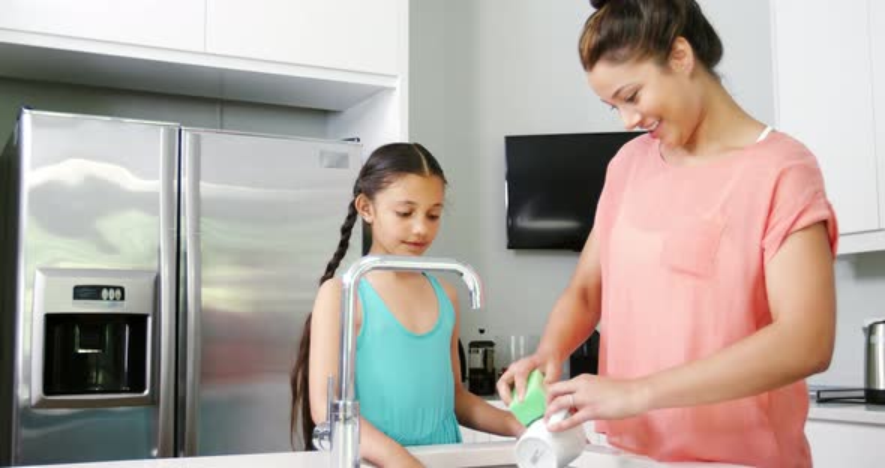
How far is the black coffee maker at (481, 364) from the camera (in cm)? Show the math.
Endpoints: (481, 339), (482, 396)
Real size ≈ 19.6 cm
Size in the image = √((482 - 481)² + (396 - 339)²) = 57 px
Focal length ≈ 940 px
Depth = focal length × real size / size in the image = 940 × 19.6 / 57 = 323.2 cm
